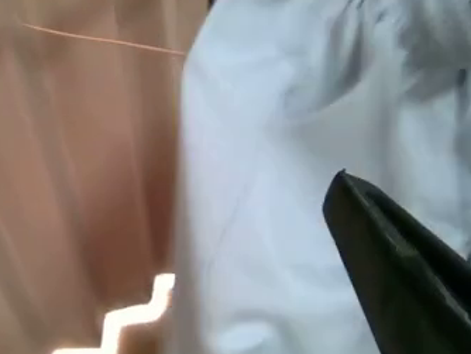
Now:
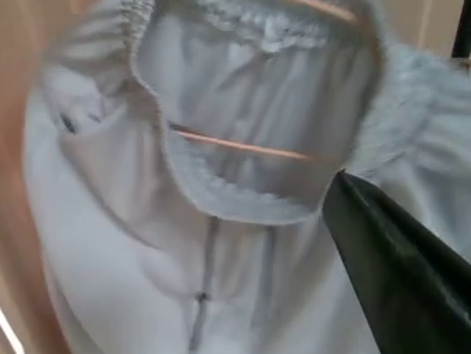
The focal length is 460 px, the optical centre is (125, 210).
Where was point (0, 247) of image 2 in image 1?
out of view
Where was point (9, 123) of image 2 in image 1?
out of view
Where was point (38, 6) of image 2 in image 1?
out of view
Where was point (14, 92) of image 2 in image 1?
out of view
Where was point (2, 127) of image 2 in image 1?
out of view
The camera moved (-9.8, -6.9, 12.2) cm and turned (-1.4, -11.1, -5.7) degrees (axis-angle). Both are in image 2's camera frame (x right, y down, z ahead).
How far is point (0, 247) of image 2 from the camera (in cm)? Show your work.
Match in image 1: out of view, so can't triangulate
Estimated depth ≈ 57.5 cm
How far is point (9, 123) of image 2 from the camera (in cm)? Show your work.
Match in image 1: out of view, so can't triangulate
Estimated depth ≈ 50.6 cm
